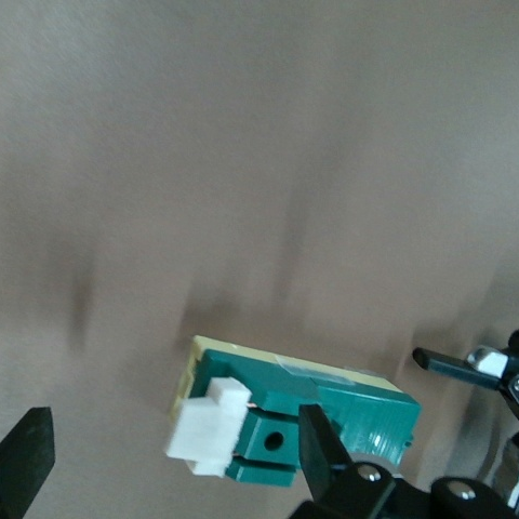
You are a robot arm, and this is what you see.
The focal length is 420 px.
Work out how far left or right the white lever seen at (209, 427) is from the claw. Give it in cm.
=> Right 1.3 cm
